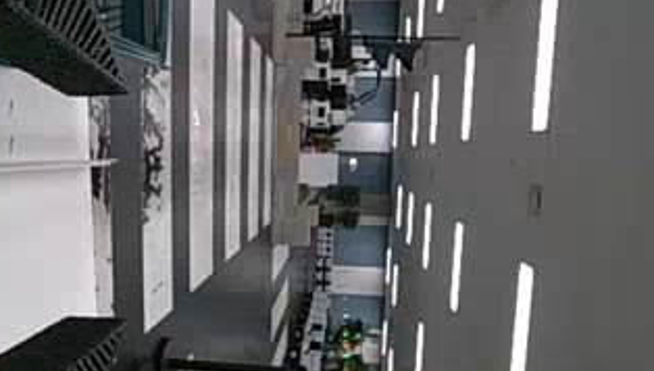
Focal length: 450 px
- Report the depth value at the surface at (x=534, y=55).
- 14 ft
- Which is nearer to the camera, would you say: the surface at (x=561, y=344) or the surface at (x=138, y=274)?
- the surface at (x=138, y=274)
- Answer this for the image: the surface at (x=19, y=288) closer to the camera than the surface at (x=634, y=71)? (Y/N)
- Y
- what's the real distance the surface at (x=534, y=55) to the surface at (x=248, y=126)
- 9 ft
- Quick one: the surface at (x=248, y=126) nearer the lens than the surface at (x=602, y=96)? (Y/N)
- N
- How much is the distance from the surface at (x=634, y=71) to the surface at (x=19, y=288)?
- 11 ft
